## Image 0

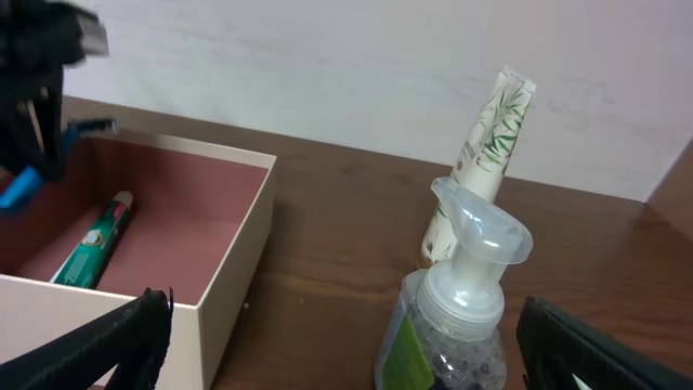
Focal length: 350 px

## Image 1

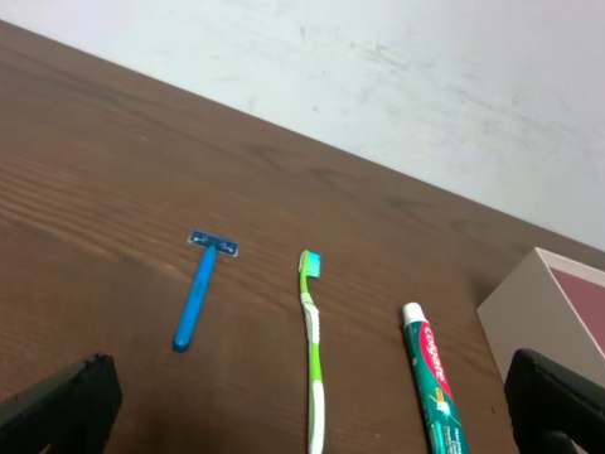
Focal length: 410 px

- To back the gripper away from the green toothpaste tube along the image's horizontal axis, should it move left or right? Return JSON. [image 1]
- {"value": "left"}
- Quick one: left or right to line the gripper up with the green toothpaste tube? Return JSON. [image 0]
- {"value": "left"}
